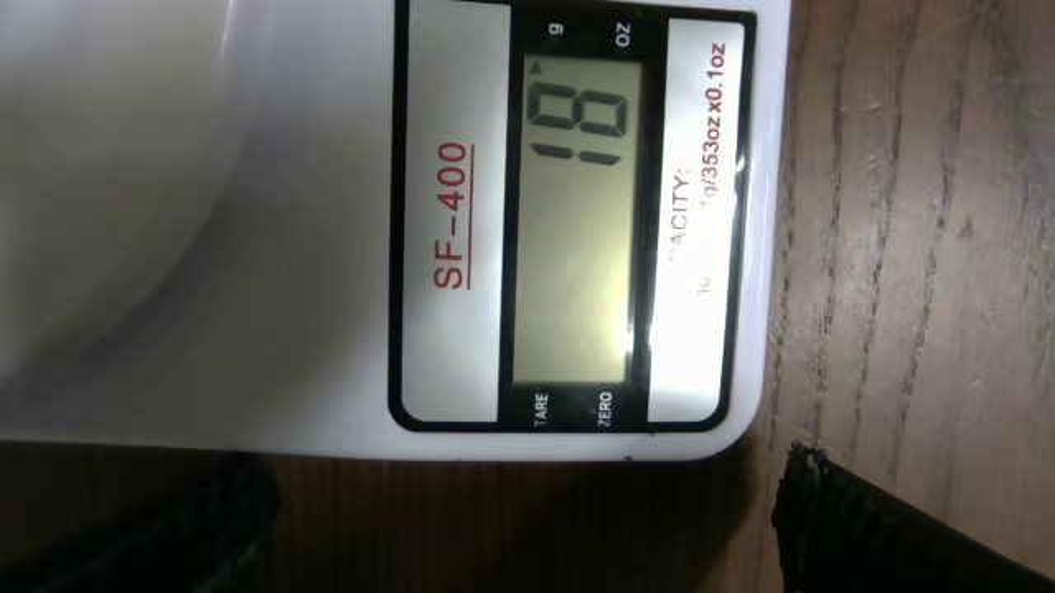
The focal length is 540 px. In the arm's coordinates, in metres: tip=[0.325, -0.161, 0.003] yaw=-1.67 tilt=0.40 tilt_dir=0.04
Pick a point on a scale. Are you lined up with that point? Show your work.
Scale: at (248, 247)
Going straight down, the gripper lands at: (529, 463)
Gap right in the image ≈ -0.043 m
Gap up in the image ≈ 0.042 m
Image right, in the arm's axes = (cos(yaw), sin(yaw)) = (cos(-1.67), sin(-1.67)) = (-0.099, -0.995)
Image up, in the arm's axes = (-sin(yaw), cos(yaw)) = (0.995, -0.099)
Move = gap right * image right + gap up * image up = -0.043 * (-0.099, -0.995) + 0.042 * (0.995, -0.099) = (0.046, 0.039) m
New position = tip + move = (0.325, -0.161) + (0.046, 0.039) = (0.371, -0.122) m
Length of the move = sqrt(0.046^2 + 0.039^2) = 0.060 m
Lined up (within 0.02 m)? 0.060 >= 0.02, so no
